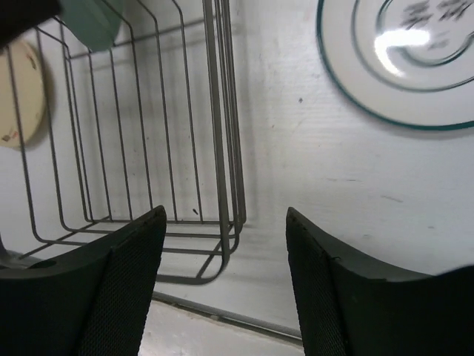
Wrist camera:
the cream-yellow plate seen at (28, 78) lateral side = left
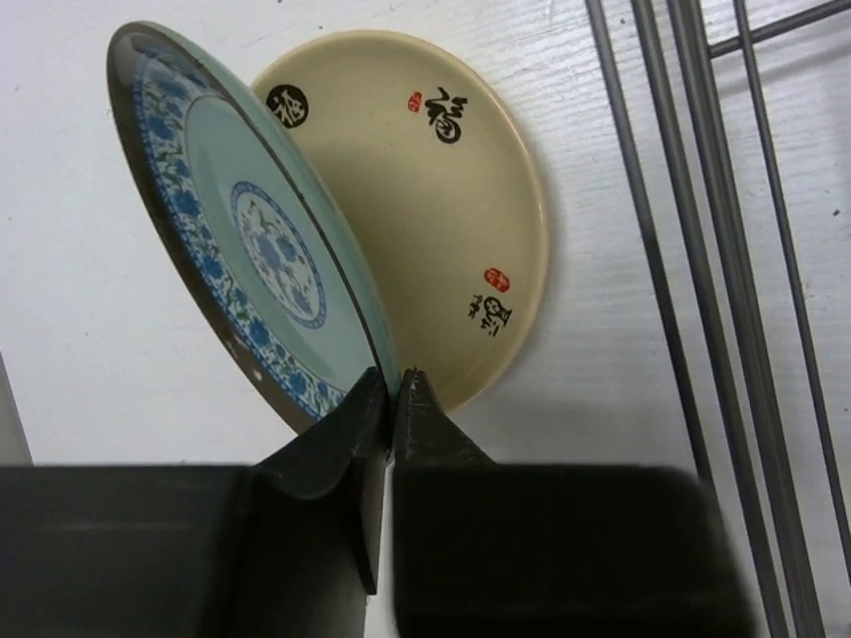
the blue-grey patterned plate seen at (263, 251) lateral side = left
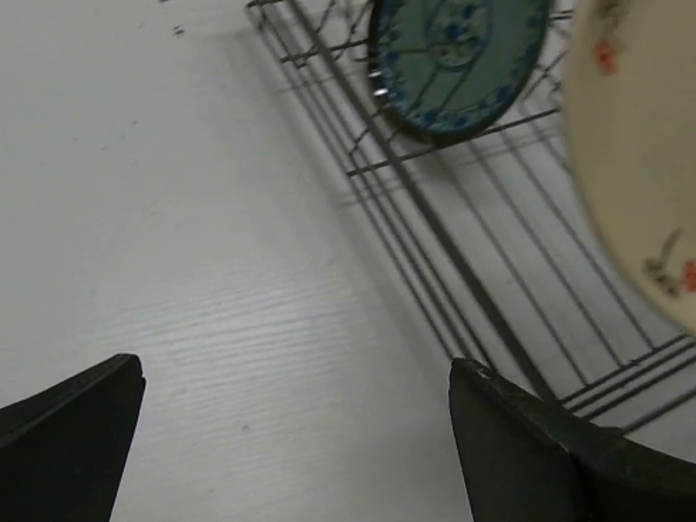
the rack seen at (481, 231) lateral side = right
